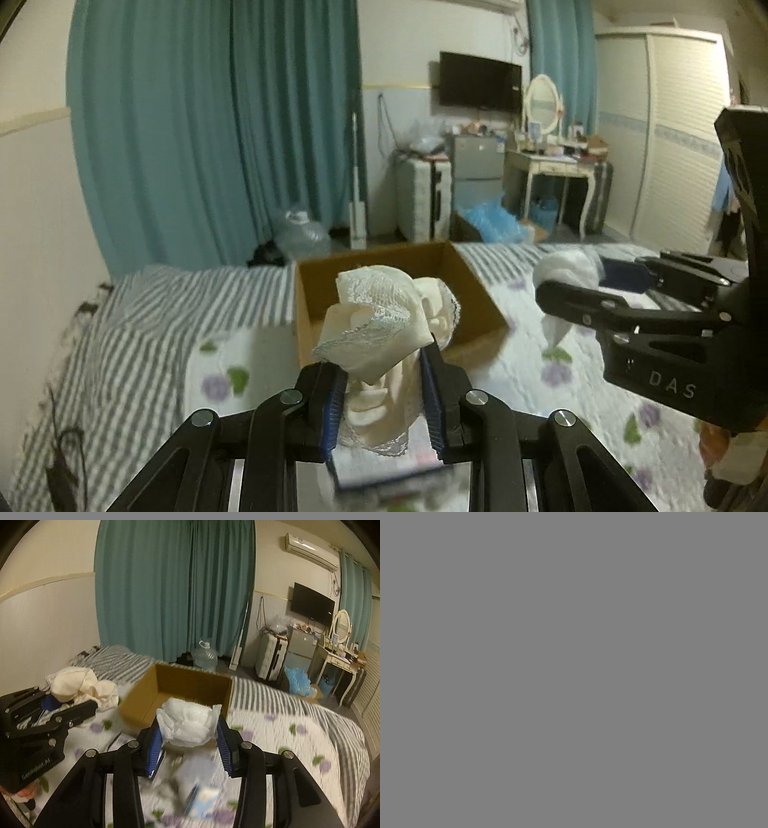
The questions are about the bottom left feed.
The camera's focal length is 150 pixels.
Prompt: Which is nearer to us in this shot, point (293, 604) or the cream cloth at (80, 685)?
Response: The cream cloth at (80, 685).

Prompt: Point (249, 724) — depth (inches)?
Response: About 14.7 inches.

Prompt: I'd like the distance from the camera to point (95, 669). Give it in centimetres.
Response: About 50.1 centimetres.

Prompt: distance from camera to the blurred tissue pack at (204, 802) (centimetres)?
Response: About 19.4 centimetres.

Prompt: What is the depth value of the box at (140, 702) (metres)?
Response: About 0.362 metres.

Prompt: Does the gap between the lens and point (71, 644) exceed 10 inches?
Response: Yes.

